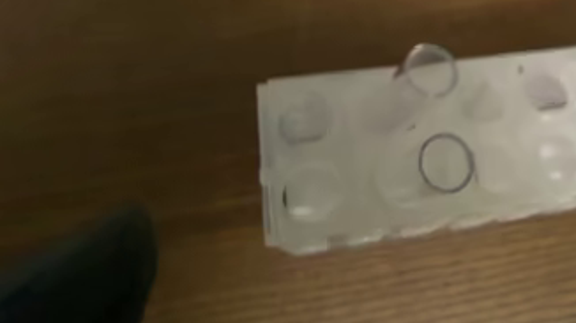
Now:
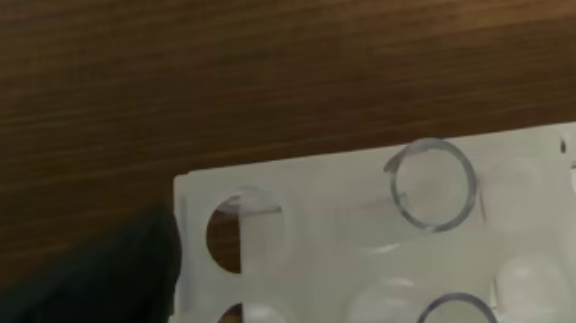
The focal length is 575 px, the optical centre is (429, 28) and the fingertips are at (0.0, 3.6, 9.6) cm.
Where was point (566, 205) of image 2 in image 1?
[521, 105]
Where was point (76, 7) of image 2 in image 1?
out of view
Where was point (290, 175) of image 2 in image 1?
[334, 84]
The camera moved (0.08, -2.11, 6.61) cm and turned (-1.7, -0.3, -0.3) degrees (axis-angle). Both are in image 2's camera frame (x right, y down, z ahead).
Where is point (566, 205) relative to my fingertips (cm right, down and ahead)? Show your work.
Same point in image 1: (521, 105)
Lens distortion: small
With the camera's turn undone = (521, 105) rotated by (1.7, 0.3, 0.3) degrees = (523, 88)
Parallax in y = 88 − 205 = -117 px
Pixels from centre = 88 − 28 = 60 px
Depth = (focal length × move down − pixels from centre × move ahead) / parallax = (575 × (-2.11) − 60 × 6.61) / (-117) = (-1213.25 − 396.6) / (-117) = -1609.85 / (-117) = 13.8 cm
Right of the camera = (x − centre x) × depth / focal length = (566 − 429) × 13.8 / 575 = 3.3 cm
Down from the camera = (y − centre y) × depth / focal length = (205 − 28) × 13.8 / 575 = 4.2 cm
Offset = (right, down, depth) − fingertips = (3.3, 4.2, 13.8) − (0.0, 3.6, 9.6) = (3.3, 0.6, 4.2) cm
Is that point where the fingertips would close? no
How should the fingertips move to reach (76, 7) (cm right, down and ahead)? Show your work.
Same point in image 1: out of view, so can't triangulate
Estimated depth ≈ 23.5 cm
Right of the camera ≈ -14.6 cm
Down from the camera ≈ -0.8 cm
Offset = (right, down, depth) − fingertips = (-14.6, -0.8, 23.5) − (0.0, 3.6, 9.6) = (-14.6, -4.4, 13.9) cm
Is that point where the fingertips would close? no
